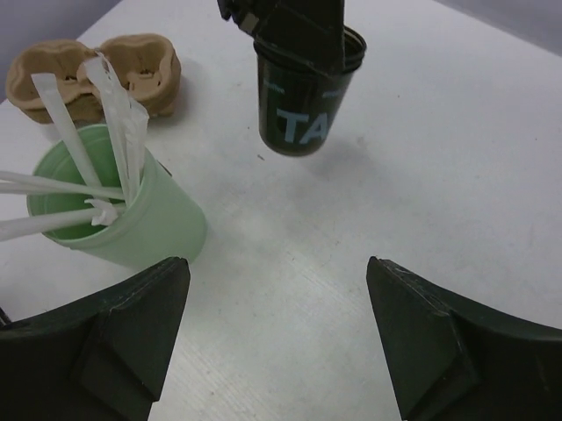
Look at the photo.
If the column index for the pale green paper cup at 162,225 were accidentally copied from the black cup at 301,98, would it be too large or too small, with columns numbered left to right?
Too large.

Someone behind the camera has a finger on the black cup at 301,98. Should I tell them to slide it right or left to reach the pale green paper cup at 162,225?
Left.

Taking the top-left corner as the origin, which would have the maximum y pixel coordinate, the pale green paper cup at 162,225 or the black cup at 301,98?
The pale green paper cup.

